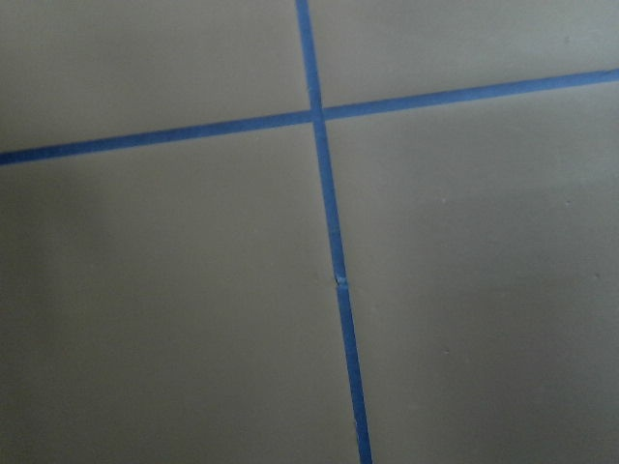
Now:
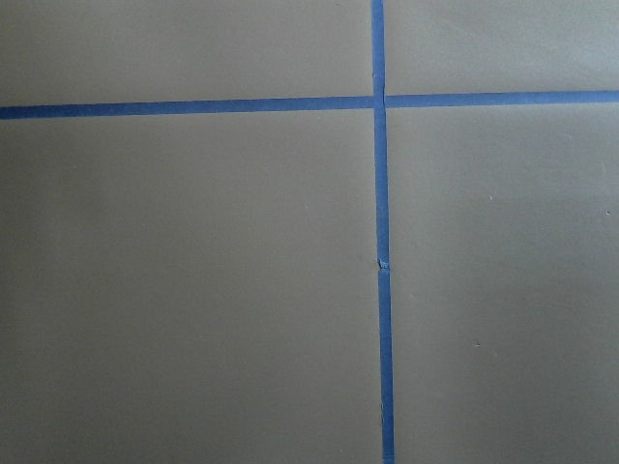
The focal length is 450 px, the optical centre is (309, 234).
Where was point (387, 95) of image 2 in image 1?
[324, 107]
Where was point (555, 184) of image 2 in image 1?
[508, 178]
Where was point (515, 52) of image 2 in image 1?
[452, 49]
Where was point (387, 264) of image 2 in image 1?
[344, 279]
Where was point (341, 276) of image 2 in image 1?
[299, 297]
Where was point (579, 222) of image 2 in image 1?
[538, 215]
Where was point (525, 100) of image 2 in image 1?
[467, 96]
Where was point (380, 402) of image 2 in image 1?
[353, 421]
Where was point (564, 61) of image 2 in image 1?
[503, 52]
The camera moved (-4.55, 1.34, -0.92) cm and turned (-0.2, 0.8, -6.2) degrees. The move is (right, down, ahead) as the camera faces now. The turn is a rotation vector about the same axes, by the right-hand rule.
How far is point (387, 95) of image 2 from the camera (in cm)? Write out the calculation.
In image 1: (324, 107)
Lens distortion: small
With the camera's turn undone = (324, 107) rotated by (0.2, -0.8, 6.2) degrees = (331, 107)
Parallax in x = 331 - 387 = -56 px
Pixels from centre = 331 - 309 = 22 px
Depth = (focal length * move right - pixels from centre * move ahead) / parallax = (450 * (-4.55) - 22 * (-0.92)) / (-56) = (-2047.5 - (-20.24)) / (-56) = -2027.26 / (-56) = 36.2 cm
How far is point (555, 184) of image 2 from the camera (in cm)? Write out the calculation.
In image 1: (508, 178)
Lens distortion: small
With the camera's turn undone = (508, 178) rotated by (0.2, -0.8, 6.2) degrees = (506, 198)
Parallax in x = 506 - 555 = -49 px
Pixels from centre = 506 - 309 = 197 px
Depth = (focal length * move right - pixels from centre * move ahead) / parallax = (450 * (-4.55) - 197 * (-0.92)) / (-49) = (-2047.5 - (-181.24)) / (-49) = -1866.26 / (-49) = 38.1 cm
